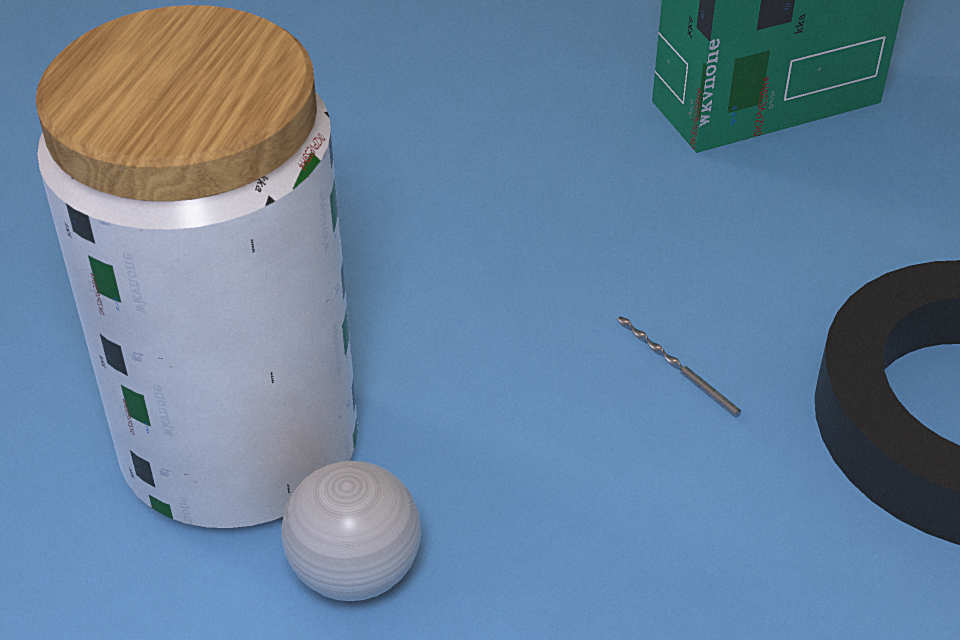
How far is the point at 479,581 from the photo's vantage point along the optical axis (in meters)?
0.462

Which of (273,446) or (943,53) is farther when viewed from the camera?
(943,53)

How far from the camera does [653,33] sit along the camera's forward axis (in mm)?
686

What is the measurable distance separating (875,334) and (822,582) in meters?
0.095

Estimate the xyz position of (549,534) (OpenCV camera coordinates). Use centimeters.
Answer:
(2.3, 7.0, 47.6)

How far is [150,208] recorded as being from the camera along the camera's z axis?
1.255ft

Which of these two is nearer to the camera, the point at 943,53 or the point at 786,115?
the point at 786,115

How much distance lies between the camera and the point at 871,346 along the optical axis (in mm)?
503

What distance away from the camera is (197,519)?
0.469 m

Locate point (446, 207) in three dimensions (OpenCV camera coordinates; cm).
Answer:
(-1.4, -4.6, 59.5)

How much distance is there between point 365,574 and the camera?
1.420ft

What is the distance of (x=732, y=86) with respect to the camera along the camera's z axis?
1.975 ft

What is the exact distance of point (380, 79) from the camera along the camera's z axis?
2.165ft

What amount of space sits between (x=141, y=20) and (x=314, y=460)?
14.6cm

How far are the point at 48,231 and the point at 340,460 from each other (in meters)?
0.183

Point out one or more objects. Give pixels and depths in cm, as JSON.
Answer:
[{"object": "ball", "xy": [351, 530], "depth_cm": 42.9}]

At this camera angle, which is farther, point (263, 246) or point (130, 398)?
point (130, 398)

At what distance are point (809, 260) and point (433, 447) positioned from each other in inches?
6.85
